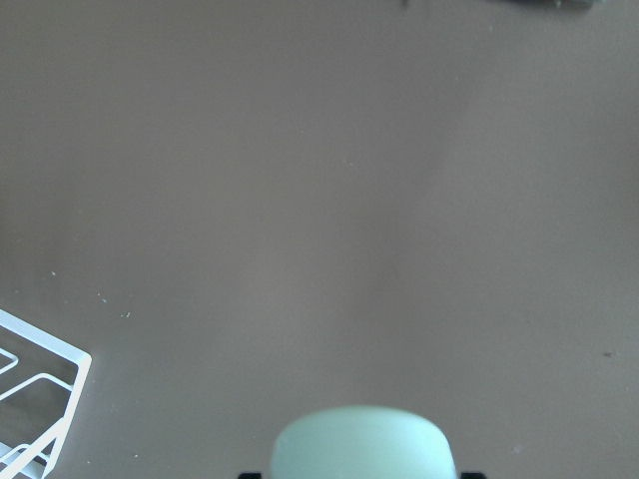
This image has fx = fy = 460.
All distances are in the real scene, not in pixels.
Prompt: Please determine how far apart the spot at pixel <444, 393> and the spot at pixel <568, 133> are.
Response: roughly 19.4cm

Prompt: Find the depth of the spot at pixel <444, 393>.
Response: roughly 33.3cm

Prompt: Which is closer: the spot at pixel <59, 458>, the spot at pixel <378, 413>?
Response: the spot at pixel <378, 413>

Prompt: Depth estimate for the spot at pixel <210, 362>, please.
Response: roughly 35.7cm

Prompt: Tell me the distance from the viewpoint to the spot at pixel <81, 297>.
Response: roughly 36.1cm

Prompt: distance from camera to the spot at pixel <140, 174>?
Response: roughly 32.9cm

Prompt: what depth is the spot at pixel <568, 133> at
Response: roughly 28.0cm

